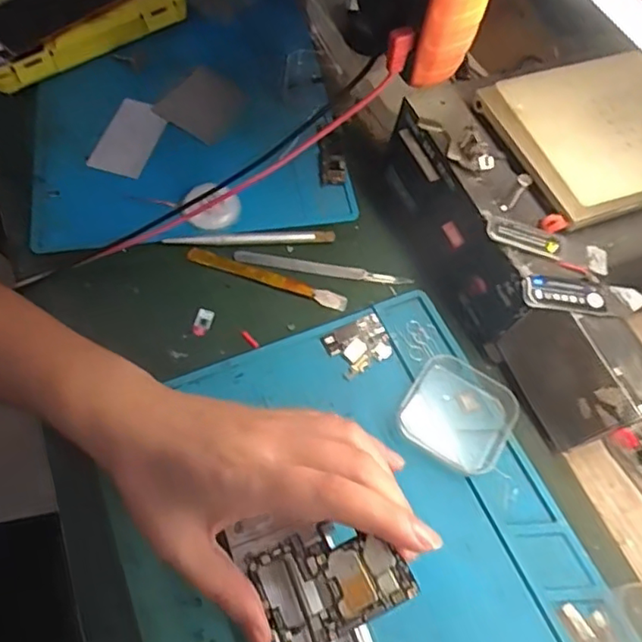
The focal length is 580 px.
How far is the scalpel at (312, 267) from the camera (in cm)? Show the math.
Opposite edges: (233, 255), (412, 283)
Actual size parallel to the image plane ≈ 13.5 cm
Apparent size = sqrt((412 - 233)^2 + (283 - 255)^2) = 181 px
Distance = focal length * actual size / apparent size = 580 * 13.5 / 181 = 43.3 cm
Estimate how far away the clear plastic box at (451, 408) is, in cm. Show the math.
Opposite edges: (411, 386), (506, 445)
Actual size parallel to the image plane ≈ 7.0 cm
Apparent size = sqrt((506 - 411)^2 + (445 - 386)^2) = 112 px
Distance = focal length * actual size / apparent size = 580 * 7.0 / 112 = 36.2 cm
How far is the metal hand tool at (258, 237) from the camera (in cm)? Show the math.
Opposite edges: (161, 241), (335, 236)
Actual size parallel to the image plane ≈ 13.1 cm
Apparent size = sqrt((335 - 161)^2 + (241 - 236)^2) = 174 px
Distance = focal length * actual size / apparent size = 580 * 13.1 / 174 = 43.7 cm
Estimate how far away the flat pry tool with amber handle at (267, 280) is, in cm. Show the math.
Opposite edges: (188, 251), (347, 306)
Actual size parallel to the image plane ≈ 12.3 cm
Apparent size = sqrt((347 - 188)^2 + (306 - 251)^2) = 168 px
Distance = focal length * actual size / apparent size = 580 * 12.3 / 168 = 42.5 cm
